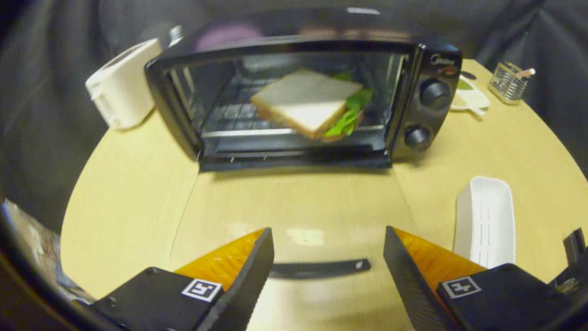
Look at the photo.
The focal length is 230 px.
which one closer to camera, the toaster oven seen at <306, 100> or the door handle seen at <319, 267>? the door handle
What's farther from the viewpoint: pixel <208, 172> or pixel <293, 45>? pixel <208, 172>
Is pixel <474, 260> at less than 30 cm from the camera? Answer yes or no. yes
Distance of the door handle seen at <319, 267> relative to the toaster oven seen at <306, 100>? roughly 20.7 cm
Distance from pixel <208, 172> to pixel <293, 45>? roughly 21.0 cm
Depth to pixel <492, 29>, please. roughly 41.2 cm
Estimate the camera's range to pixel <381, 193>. roughly 27.1 cm
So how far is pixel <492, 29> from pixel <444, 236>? roughly 79.9 cm
